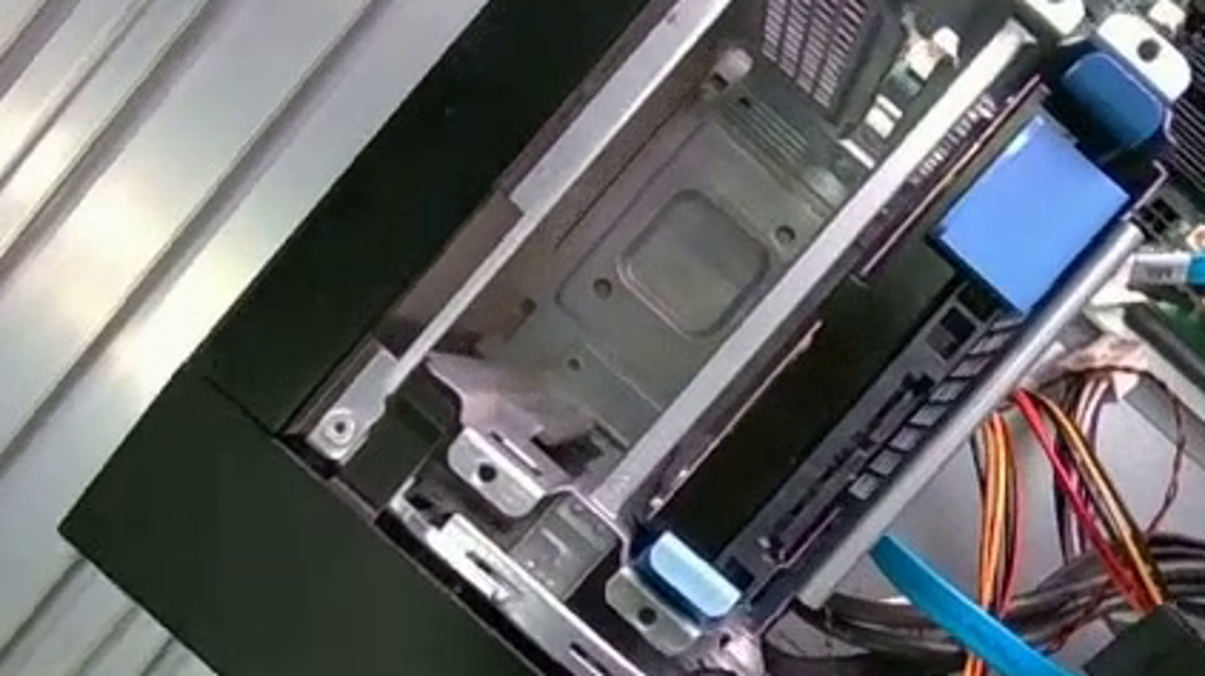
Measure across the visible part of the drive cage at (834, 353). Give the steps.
Real span ≈ 14.0 cm
Edge pixels: (561, 672), (1124, 16)
Span in the image = sqrt((1124 - 561)^2 + (672 - 16)^2) = 864 px
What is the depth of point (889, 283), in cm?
19.1
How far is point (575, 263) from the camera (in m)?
0.341
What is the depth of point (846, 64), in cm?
27.4
